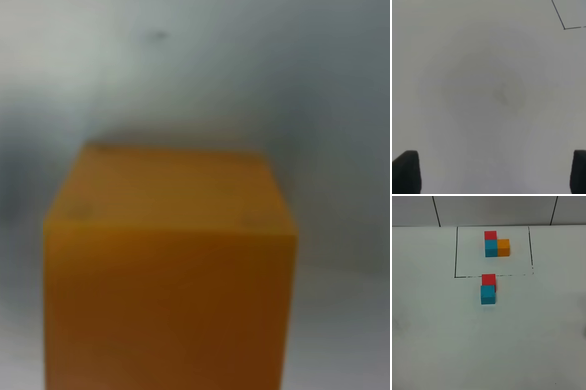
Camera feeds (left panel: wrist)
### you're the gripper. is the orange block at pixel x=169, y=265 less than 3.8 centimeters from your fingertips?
Yes

